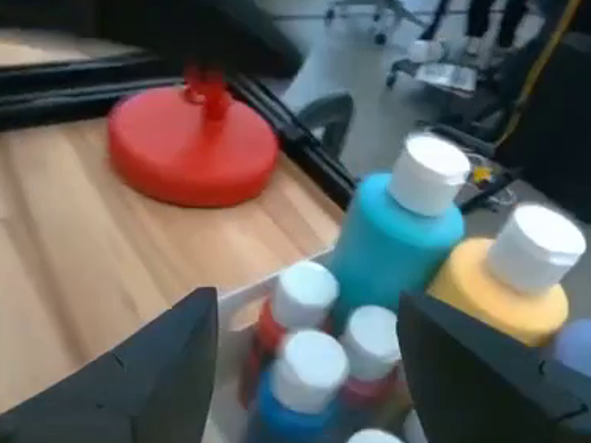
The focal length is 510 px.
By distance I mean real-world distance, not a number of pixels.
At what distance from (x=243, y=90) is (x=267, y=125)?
60mm

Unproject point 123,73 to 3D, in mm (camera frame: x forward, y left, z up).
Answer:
(498, 169, 145)

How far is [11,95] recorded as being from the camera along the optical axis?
16.81 inches

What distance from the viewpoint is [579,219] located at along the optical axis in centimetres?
219.5

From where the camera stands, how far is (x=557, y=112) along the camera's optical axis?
2.104 m

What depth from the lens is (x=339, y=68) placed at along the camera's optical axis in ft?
9.123

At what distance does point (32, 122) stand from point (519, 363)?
445mm

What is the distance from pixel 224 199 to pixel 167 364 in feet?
1.107

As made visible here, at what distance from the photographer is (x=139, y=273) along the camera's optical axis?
337 mm

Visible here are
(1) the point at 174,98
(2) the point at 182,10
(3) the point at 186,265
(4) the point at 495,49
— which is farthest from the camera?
(4) the point at 495,49

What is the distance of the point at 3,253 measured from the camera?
0.321 metres

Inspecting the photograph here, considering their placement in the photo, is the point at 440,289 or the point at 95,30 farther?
the point at 440,289

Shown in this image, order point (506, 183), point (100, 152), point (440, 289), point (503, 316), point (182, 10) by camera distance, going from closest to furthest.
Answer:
point (182, 10) < point (503, 316) < point (440, 289) < point (100, 152) < point (506, 183)

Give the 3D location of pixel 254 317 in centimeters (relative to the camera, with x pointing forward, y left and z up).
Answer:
(26.0, 2.1, -4.9)

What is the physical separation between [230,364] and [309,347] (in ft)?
0.261

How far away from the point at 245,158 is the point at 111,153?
0.108m

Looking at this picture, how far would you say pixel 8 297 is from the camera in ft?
0.976

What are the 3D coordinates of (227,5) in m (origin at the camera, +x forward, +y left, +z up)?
(0.082, 0.011, 0.034)

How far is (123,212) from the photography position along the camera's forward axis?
37.7 cm

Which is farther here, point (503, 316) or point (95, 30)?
point (503, 316)

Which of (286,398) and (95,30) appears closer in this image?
(95,30)

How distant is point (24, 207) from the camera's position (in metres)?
0.355

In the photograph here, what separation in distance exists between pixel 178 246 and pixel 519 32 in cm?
310.2
